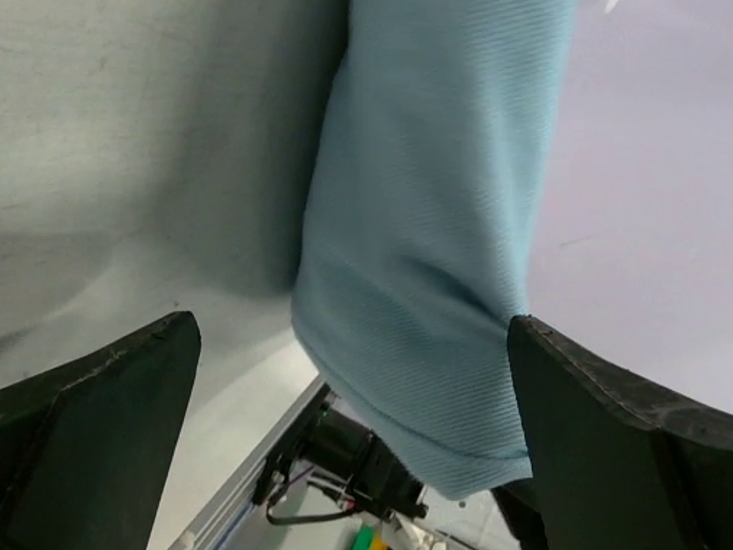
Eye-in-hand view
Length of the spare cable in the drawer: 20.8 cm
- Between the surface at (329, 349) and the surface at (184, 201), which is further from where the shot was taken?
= surface at (329, 349)
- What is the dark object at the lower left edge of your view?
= It is one of my gripper's fingers.
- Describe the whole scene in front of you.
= Light blue fabric with a fine ribbed texture runs down the middle of the view, between the two dark fingers of my gripper. Pale, smooth surfaces lie on either side of it. Near the bottom there is dark mechanical equipment with cables, along with small patches of green and yellow.
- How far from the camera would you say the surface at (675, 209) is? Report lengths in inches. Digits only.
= 28.4
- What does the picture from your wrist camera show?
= A piece of light blue ribbed fabric hangs over an edge between two dark gripper fingers, with some dark equipment and cables visible below.
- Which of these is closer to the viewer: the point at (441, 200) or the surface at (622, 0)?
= point at (441, 200)
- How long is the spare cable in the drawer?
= 20.8 cm
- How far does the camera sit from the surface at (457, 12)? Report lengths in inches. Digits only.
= 5.9
